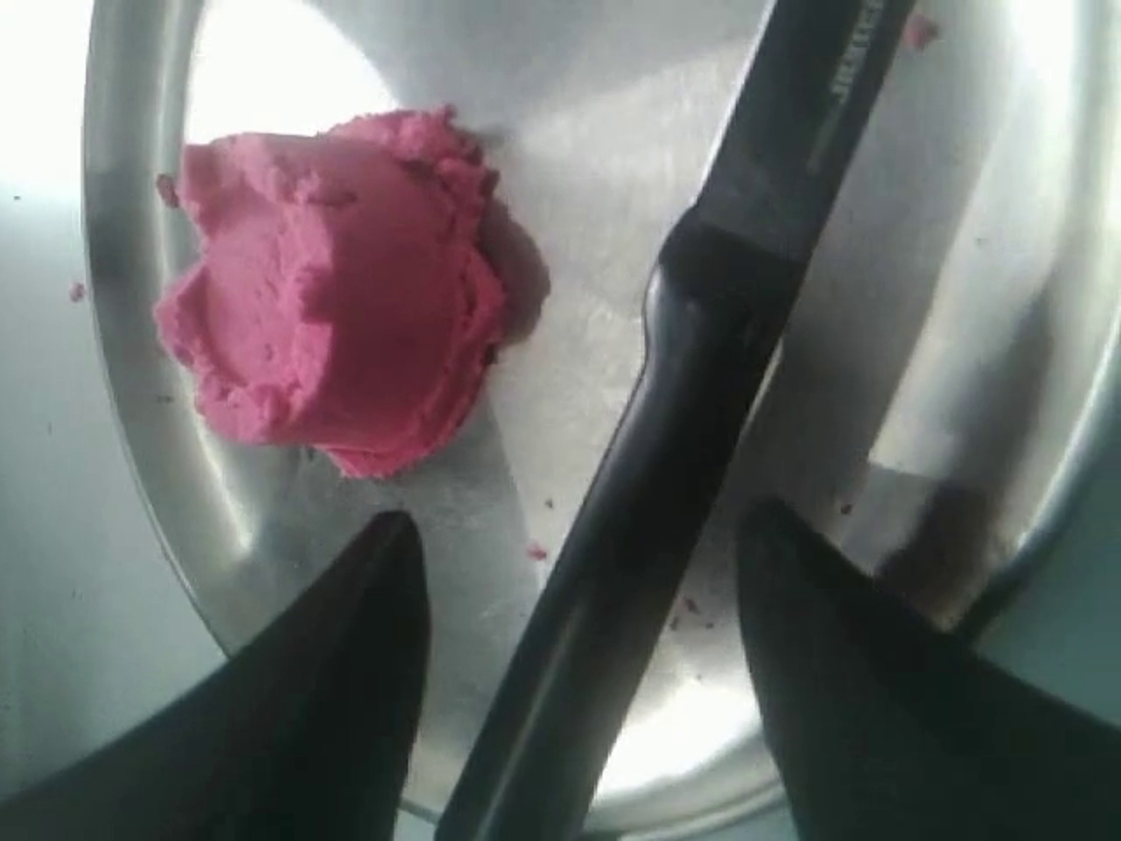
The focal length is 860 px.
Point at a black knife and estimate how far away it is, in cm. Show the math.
Location: (733, 261)
Edges: (628, 401), (734, 444)
Span in pixels = sqrt((734 - 628)**2 + (444 - 401)**2) = 114 px
Real span ~ 1.6 cm
Distance = focal length * real span / span in pixels = 860 * 1.6 / 114 = 12.1 cm
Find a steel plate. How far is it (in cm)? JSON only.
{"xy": [929, 412], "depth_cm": 12.2}
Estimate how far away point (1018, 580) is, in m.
0.12
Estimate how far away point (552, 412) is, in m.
0.16
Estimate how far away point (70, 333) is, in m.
0.29
